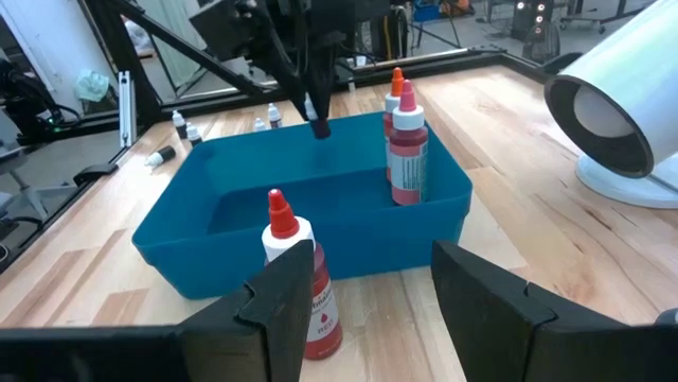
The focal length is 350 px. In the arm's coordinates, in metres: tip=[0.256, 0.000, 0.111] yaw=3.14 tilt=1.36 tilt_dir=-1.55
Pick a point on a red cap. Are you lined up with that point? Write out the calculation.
Red cap: pixel (283, 221)
Going straight down, the gripper lands: below the picture
Error right in the picture ≈ -0.040 m
Error up in the picture ≈ 0.054 m
Picture right, in the arm's axes = (cos(yaw), sin(yaw)) = (cos(3.14), sin(3.14)) = (-1.000, 0.002)
Picture up, in the arm's axes = (-sin(yaw), cos(yaw)) = (-0.002, -1.000)
Move = error right · picture right + error up · picture up = -0.040 · (-1.000, 0.002) + 0.054 · (-0.002, -1.000) = (0.040, -0.054) m
Goal = tip + move = (0.256, 0.000) + (0.040, -0.054) = (0.296, -0.054) m
Distance to move = √(0.040² + (-0.054)²) = 0.067 m
Lined up (within 0.02 m)? 0.067 ≥ 0.02, so no
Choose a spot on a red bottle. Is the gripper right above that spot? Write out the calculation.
Red bottle: pixel (408, 146)
Going straight down, the gripper lands: below the picture
Error right in the picture ≈ 0.047 m
Error up in the picture ≈ 0.201 m
Picture right, in the arm's axes = (cos(yaw), sin(yaw)) = (cos(3.14), sin(3.14)) = (-1.000, 0.002)
Picture up, in the arm's axes = (-sin(yaw), cos(yaw)) = (-0.002, -1.000)
Move = error right · picture right + error up · picture up = 0.047 · (-1.000, 0.002) + 0.201 · (-0.002, -1.000) = (-0.047, -0.201) m
Goal = tip + move = (0.256, 0.000) + (-0.047, -0.201) = (0.209, -0.201) m
Distance to move = √((-0.047)² + (-0.201)²) = 0.206 m
Lined up (within 0.02 m)? 0.206 ≥ 0.02, so no
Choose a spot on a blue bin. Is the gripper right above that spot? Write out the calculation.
Blue bin: pixel (208, 185)
Going straight down, the gripper lands: below the picture
Error right in the picture ≈ -0.171 m
Error up in the picture ≈ 0.253 m
Picture right, in the arm's axes = (cos(yaw), sin(yaw)) = (cos(3.14), sin(3.14)) = (-1.000, 0.002)
Picture up, in the arm's axes = (-sin(yaw), cos(yaw)) = (-0.002, -1.000)
Move = error right · picture right + error up · picture up = -0.171 · (-1.000, 0.002) + 0.253 · (-0.002, -1.000) = (0.170, -0.253) m
Goal = tip + move = (0.256, 0.000) + (0.170, -0.253) = (0.426, -0.253) m
Distance to move = √(0.170² + (-0.253)²) = 0.305 m
Lined up (within 0.02 m)? 0.305 ≥ 0.02, so no
